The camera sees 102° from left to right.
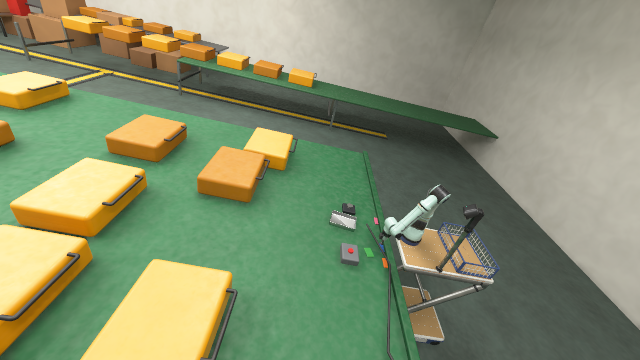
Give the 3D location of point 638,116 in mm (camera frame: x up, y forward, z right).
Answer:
(880, 3637, 4415)

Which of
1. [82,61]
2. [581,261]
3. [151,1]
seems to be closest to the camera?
[581,261]

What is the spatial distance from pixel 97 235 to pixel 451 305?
3.245m

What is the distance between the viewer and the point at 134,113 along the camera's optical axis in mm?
3026

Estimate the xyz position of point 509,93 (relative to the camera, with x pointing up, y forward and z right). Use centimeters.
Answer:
(201.9, 612.4, 442.3)

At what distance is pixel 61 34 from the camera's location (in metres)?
6.646

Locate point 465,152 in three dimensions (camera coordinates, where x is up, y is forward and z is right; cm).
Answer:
(74.7, 712.7, 395.2)

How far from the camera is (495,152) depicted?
6.173 metres

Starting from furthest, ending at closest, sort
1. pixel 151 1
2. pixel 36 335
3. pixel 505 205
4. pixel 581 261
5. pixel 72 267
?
pixel 151 1 > pixel 505 205 > pixel 581 261 > pixel 72 267 > pixel 36 335

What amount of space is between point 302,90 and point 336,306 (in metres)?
4.980

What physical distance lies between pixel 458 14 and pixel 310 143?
23.835 feet

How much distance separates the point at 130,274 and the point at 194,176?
101.8 cm

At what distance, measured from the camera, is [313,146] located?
3365mm

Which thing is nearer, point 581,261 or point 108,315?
point 108,315

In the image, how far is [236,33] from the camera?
804.1cm

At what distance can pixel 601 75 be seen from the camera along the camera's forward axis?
4.222 m

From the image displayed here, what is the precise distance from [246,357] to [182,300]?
0.417 m

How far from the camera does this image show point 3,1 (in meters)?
6.419

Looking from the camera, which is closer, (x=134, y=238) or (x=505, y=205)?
(x=134, y=238)

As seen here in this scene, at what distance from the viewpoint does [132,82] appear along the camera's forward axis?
5953mm

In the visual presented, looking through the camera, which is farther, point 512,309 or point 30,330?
point 512,309

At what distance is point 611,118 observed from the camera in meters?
3.956

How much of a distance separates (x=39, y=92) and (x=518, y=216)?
23.146 ft
